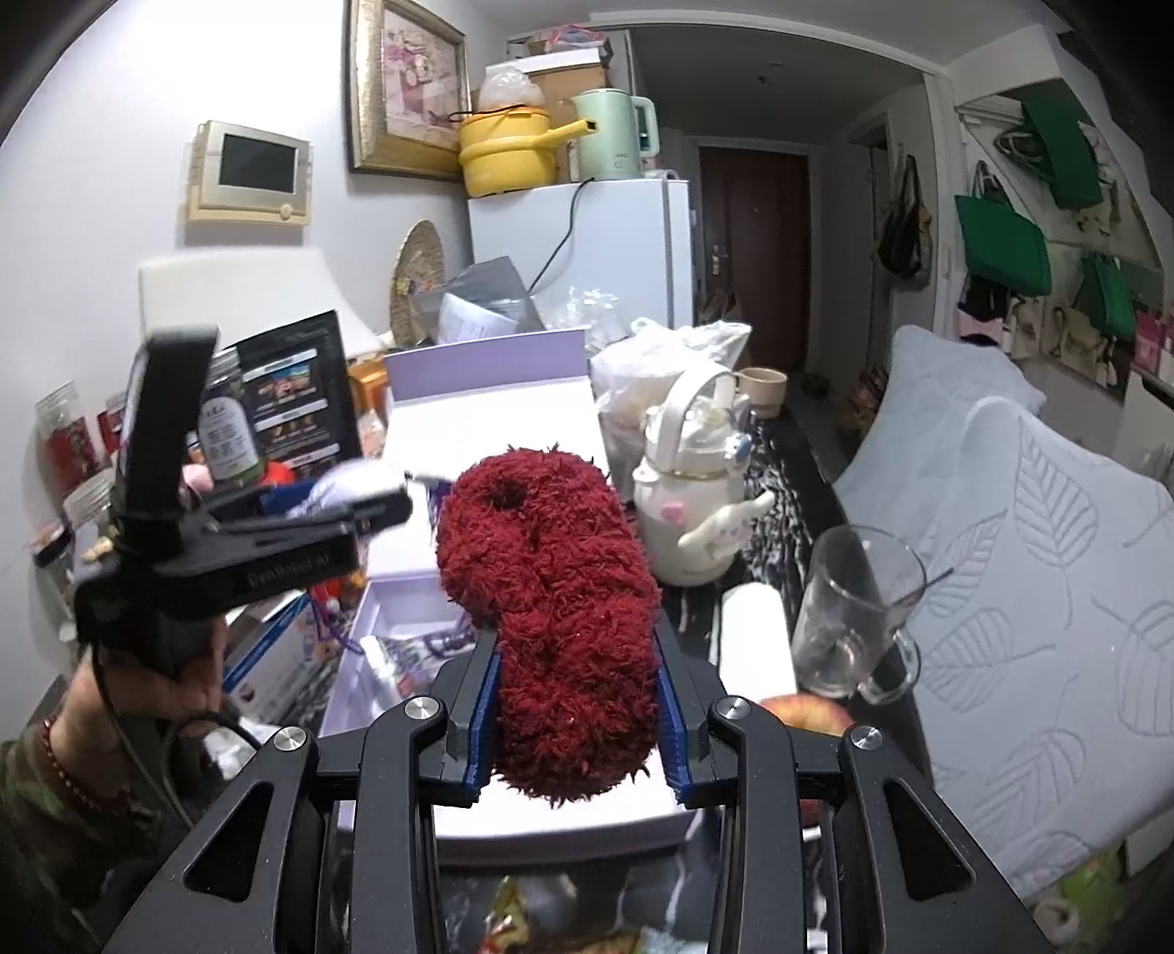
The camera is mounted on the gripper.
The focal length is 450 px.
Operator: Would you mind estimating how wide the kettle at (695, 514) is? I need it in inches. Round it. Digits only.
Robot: 4
